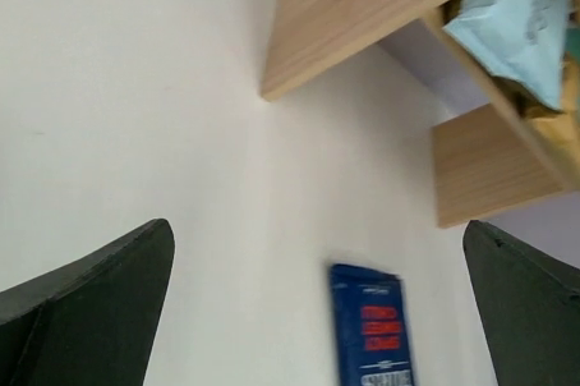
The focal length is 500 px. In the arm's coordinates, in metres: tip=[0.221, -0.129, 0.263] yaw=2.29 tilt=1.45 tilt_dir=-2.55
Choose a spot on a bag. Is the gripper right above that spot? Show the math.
Bag: at (376, 372)
Where the gripper would land: (15, 345)
Gap right in the image ≈ 0.347 m
Gap up in the image ≈ 0.024 m (measured parallel to the ground, though from here the point appears below the landing spot)
Image right, in the arm's axes = (cos(yaw), sin(yaw)) = (cos(2.29), sin(2.29)) = (-0.659, 0.752)
Image up, in the arm's axes = (-sin(yaw), cos(yaw)) = (-0.752, -0.659)
Move = gap right × image right + gap up × image up = 0.347 × (-0.659, 0.752) + 0.024 × (-0.752, -0.659) = (-0.247, 0.245) m
Target = tip + move = (0.221, -0.129) + (-0.247, 0.245) = (-0.026, 0.116) m
Length of the move = √((-0.247)² + 0.245²) = 0.348 m
Lined up (within 0.02 m)? 0.348 ≥ 0.02, so no
